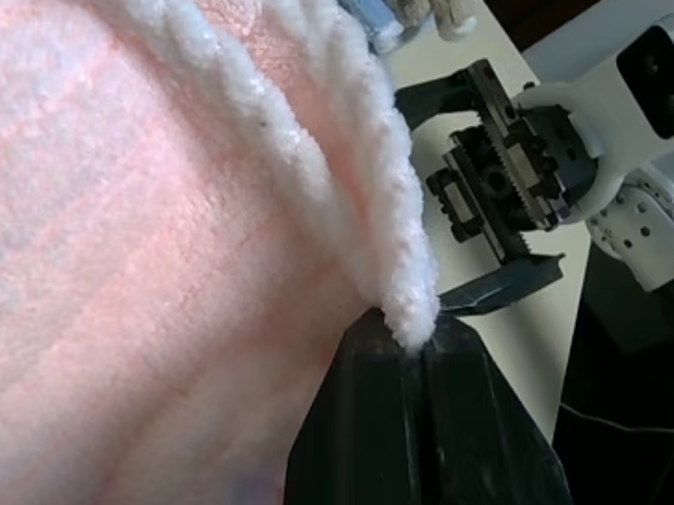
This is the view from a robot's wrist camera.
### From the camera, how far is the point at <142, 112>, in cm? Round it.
Roughly 13cm.

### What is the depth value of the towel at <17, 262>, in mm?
Roughly 128mm.

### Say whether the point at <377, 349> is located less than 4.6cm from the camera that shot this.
No.

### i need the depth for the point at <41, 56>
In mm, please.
Roughly 125mm.

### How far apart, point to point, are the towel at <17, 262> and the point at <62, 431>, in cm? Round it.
Roughly 3cm.

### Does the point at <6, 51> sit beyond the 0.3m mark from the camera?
No.

